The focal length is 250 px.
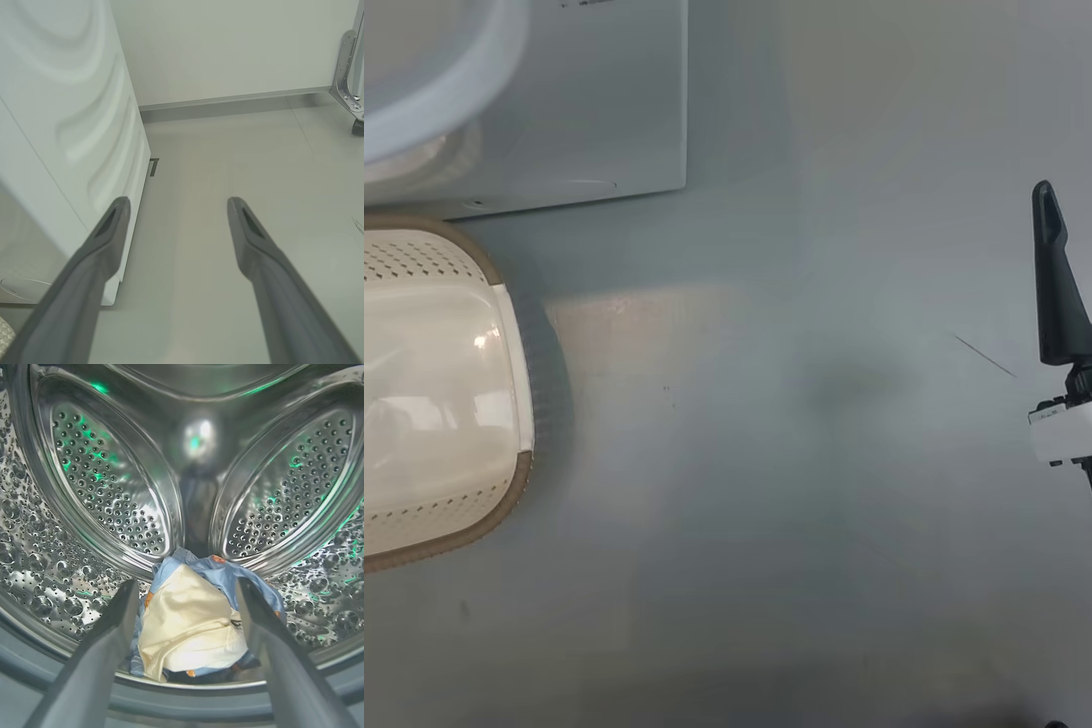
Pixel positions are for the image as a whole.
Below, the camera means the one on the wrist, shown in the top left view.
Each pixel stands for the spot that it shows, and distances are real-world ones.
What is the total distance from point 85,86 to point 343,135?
706 mm

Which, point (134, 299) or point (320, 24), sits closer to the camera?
point (134, 299)

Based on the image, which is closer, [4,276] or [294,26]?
[4,276]

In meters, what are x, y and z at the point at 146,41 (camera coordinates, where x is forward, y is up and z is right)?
(0.749, 0.412, -0.110)

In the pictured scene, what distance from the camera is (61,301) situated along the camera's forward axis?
60 millimetres

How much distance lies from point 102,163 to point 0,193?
19.8cm

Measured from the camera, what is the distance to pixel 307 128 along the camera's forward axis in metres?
0.793

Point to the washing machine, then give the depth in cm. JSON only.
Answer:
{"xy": [47, 101], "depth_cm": 27.8}

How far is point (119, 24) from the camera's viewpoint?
2.353ft

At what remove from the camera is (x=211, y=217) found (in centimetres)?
56.8

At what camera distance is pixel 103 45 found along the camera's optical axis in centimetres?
45.7

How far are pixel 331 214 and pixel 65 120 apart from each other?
1.727 feet

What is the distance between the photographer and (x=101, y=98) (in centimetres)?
43.4

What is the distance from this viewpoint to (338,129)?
30.07 inches

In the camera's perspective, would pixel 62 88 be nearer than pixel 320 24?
Yes

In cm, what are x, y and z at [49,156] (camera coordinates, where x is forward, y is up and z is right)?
(27.1, 2.9, -15.0)

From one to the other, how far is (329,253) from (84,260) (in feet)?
1.624

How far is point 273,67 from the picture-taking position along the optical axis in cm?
78.9
